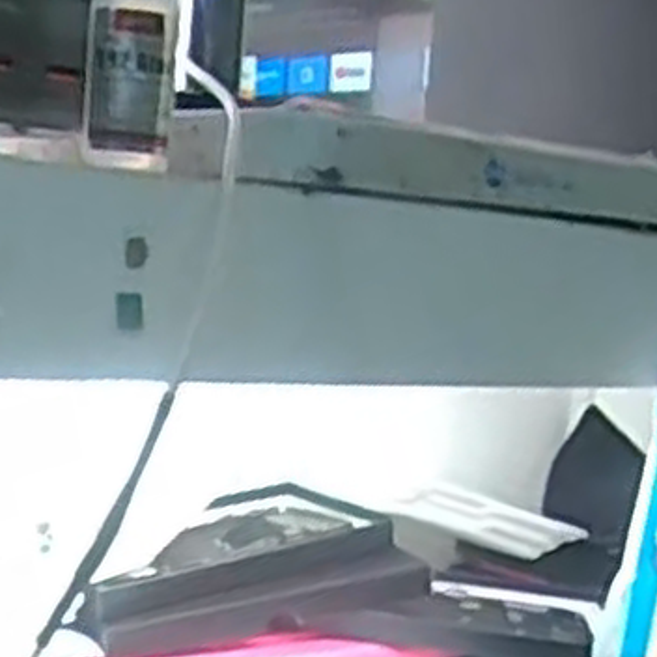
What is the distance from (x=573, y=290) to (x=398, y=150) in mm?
107

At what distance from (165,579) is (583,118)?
0.331 m

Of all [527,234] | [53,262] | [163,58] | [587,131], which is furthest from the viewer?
[587,131]

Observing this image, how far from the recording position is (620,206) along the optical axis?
512 mm

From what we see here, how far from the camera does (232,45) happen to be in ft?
2.189

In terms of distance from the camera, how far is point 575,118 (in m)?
0.753

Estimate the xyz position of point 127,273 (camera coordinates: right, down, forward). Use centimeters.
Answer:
(-5.6, -1.5, 38.8)

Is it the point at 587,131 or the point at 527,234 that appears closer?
the point at 527,234

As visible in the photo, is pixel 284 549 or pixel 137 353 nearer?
pixel 137 353

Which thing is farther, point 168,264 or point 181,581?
point 181,581

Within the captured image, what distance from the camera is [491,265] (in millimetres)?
475

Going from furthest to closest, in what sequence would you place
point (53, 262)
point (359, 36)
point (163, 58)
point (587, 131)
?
point (359, 36) → point (587, 131) → point (163, 58) → point (53, 262)

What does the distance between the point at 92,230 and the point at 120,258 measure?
12 millimetres

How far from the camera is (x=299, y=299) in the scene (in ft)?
1.383

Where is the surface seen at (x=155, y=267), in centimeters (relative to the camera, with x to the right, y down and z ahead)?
(-4.9, -1.7, 39.2)

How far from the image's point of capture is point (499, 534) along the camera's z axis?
75.1cm

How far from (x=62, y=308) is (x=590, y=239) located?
0.216 m

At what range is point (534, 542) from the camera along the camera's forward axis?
0.756 metres

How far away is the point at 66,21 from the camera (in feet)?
1.383

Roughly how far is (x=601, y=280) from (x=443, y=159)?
0.101 meters

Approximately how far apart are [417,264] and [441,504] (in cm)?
32.2

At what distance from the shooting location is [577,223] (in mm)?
500

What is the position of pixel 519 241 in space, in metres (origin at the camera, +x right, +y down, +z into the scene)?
(0.067, -0.030, 0.484)
